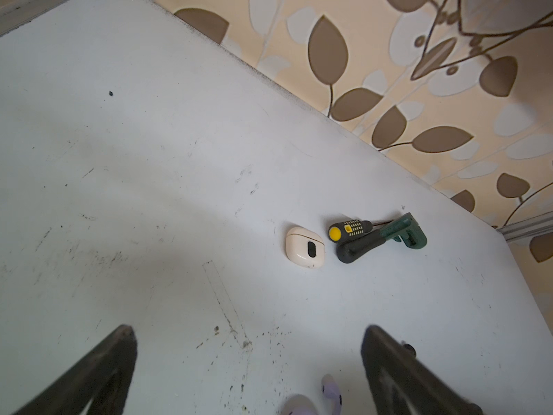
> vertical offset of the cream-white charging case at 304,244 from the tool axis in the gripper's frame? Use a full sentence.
The TCP, moving up or down in the gripper frame to center on the cream-white charging case at 304,244, needs to go 8 cm down.
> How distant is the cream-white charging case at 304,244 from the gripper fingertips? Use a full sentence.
The Euclidean distance from the gripper fingertips to the cream-white charging case at 304,244 is 20 cm.
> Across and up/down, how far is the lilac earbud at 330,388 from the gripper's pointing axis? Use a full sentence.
In the tool frame, pointing the fingers straight at the lilac earbud at 330,388 calls for a shift of 8 cm to the right and 17 cm down.
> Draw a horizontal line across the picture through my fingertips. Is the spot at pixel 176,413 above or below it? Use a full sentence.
In the picture, the spot at pixel 176,413 is below the fingertips.
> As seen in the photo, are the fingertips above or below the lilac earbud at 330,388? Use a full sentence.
In the photo, the fingertips are above the lilac earbud at 330,388.
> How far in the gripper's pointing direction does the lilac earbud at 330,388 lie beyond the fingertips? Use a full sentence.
For the fingertips to be even with the lilac earbud at 330,388, the arm must advance 7 cm.
